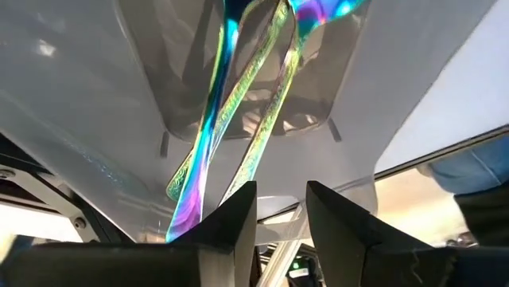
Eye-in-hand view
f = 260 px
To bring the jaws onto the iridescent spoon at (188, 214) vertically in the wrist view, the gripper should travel 2.3 cm down.
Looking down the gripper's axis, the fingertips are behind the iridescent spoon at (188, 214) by 1.6 cm.
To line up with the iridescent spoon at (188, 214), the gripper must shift left.
